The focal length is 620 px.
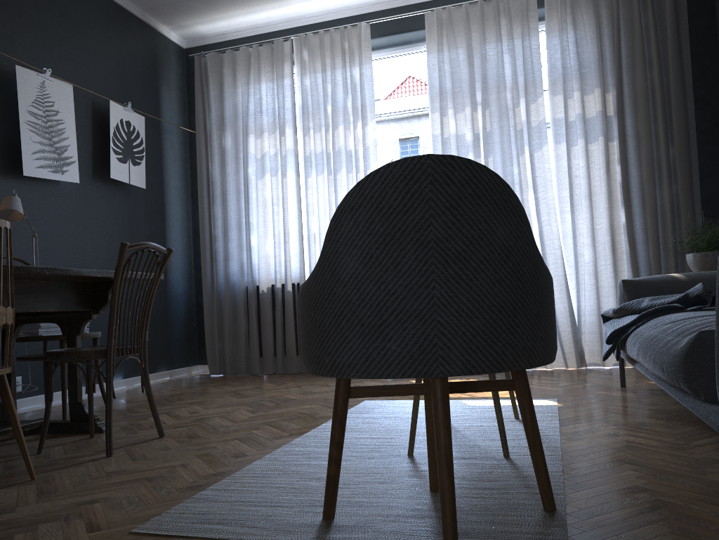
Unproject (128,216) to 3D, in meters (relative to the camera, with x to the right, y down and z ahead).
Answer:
(-1.76, -0.48, 4.76)

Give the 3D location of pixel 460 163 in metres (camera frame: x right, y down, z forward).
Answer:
(0.20, -0.24, 1.26)

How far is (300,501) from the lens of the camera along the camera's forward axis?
1.65 meters

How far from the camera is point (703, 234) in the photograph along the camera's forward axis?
3.63 meters

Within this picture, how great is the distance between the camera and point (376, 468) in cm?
195

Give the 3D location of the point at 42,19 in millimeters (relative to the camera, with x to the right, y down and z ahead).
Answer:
(-2061, -1692, 4048)

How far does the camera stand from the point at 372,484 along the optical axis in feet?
5.85

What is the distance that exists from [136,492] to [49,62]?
3341 mm

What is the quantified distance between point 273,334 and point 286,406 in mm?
1865

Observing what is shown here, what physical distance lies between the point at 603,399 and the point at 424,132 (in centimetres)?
291

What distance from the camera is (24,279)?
2517 millimetres

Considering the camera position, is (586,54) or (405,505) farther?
(586,54)

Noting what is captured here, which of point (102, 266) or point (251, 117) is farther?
point (251, 117)

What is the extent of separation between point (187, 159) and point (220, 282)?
1.18 m

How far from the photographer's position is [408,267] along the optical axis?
1.29 meters

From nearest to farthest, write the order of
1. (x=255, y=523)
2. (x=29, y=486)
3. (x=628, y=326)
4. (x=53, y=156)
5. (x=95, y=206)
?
(x=255, y=523) < (x=29, y=486) < (x=628, y=326) < (x=53, y=156) < (x=95, y=206)

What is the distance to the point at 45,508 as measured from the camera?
68.1 inches

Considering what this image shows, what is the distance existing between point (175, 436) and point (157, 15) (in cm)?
386

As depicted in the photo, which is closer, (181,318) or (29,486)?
(29,486)

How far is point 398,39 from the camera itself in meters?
5.18

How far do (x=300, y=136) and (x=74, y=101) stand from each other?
1.70m

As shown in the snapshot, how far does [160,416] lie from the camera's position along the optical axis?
3238mm

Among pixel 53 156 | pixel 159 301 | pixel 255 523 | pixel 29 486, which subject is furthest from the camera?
pixel 159 301
